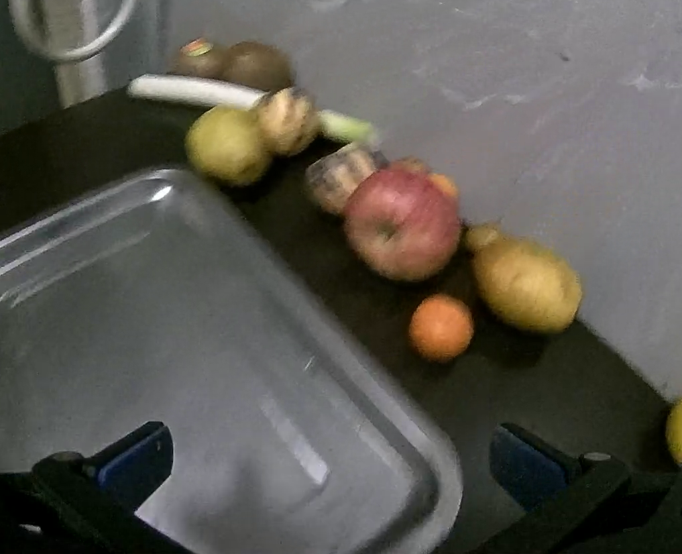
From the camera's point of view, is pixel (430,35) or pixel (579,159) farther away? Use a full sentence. Seen from the camera, of pixel (579,159) and pixel (430,35) the further one is pixel (430,35).
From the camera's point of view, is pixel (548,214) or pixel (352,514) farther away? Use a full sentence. Seen from the camera, of pixel (352,514) and pixel (548,214) the further one is pixel (548,214).
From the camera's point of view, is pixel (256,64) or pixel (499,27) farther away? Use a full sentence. Seen from the camera, of pixel (499,27) and pixel (256,64) the further one is pixel (256,64).
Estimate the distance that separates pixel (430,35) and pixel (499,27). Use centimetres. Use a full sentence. Taking depth into account, pixel (430,35) and pixel (499,27) are 5.6 cm apart.
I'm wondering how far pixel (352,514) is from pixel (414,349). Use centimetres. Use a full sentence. The distance of pixel (414,349) from pixel (352,514) is about 10.1 cm.
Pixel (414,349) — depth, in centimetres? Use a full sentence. Relative to the camera, pixel (414,349) sits at a depth of 27.4 cm.
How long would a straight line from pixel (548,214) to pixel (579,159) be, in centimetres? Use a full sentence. The distance separating pixel (548,214) and pixel (579,159) is roughly 4.5 cm.
